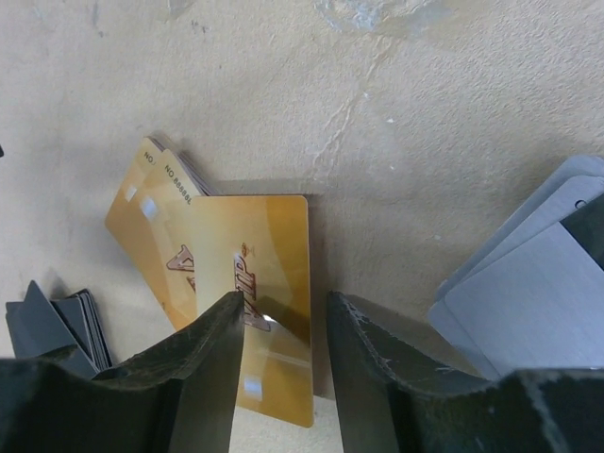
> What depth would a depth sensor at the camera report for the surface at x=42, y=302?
Approximately 234 mm
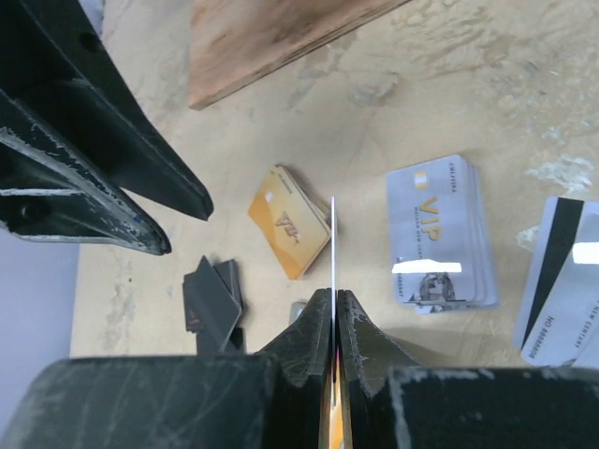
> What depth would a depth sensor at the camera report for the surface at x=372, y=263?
Approximately 288 mm
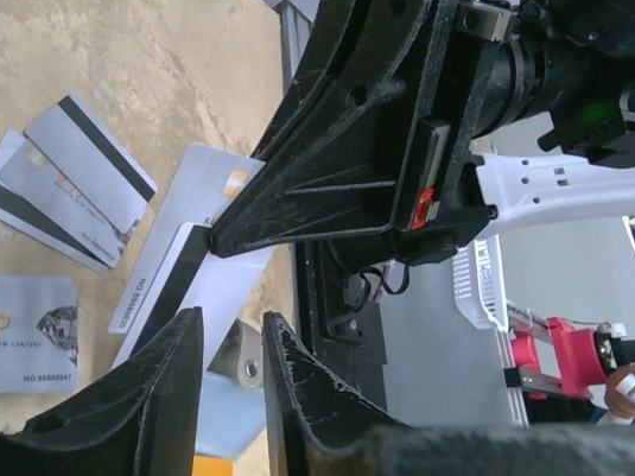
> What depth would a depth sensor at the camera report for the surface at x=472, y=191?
Approximately 433 mm
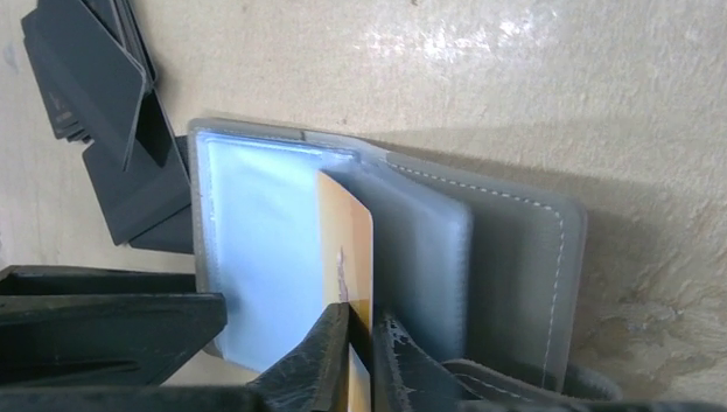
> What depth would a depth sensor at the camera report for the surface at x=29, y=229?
Approximately 354 mm
